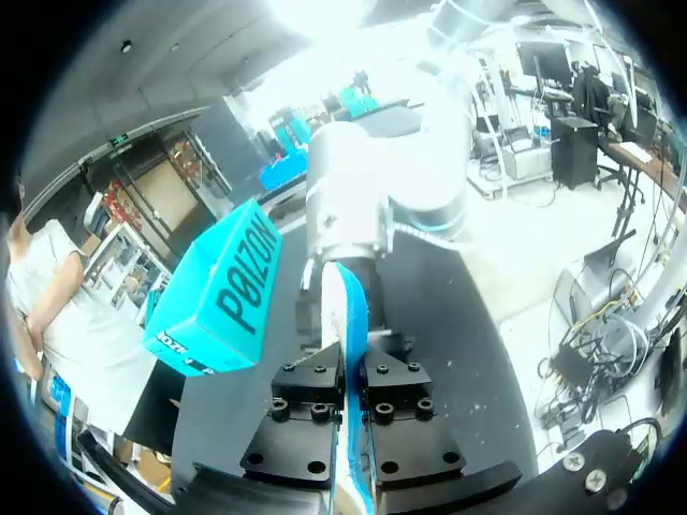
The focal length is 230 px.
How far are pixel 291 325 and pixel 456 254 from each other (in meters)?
0.32

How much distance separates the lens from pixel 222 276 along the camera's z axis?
14.24 inches

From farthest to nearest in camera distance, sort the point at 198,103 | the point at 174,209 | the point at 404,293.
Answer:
1. the point at 198,103
2. the point at 174,209
3. the point at 404,293

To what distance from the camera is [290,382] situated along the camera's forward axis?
0.08 metres

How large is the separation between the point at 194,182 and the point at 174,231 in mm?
1015

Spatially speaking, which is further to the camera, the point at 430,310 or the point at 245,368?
the point at 245,368

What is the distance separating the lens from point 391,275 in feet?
1.27

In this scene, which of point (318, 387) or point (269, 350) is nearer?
point (318, 387)

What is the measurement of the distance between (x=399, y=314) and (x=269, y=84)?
6.26m

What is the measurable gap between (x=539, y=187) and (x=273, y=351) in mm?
2045

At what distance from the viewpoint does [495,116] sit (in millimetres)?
1430

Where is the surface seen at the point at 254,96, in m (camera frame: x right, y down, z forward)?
(-2.539, -4.366, 4.154)

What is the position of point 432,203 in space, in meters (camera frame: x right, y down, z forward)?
(0.091, -0.073, 0.246)

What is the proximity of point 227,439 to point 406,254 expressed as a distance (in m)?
0.48

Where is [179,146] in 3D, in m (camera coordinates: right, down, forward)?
(-3.029, -2.085, 2.632)

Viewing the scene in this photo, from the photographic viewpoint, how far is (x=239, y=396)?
32.9 cm

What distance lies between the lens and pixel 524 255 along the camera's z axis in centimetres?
102.9

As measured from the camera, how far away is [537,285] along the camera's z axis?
878 millimetres

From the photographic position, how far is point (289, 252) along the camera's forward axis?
0.59 meters

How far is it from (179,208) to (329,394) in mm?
4119

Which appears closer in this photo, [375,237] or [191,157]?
[375,237]

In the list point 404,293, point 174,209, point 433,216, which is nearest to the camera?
point 433,216

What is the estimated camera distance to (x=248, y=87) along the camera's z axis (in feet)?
12.96
